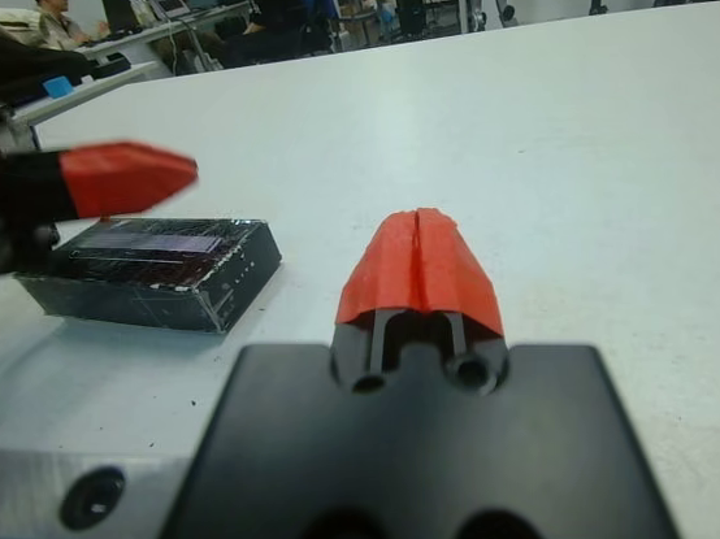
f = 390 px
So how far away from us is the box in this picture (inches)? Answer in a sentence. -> I'd say 6.7 in.
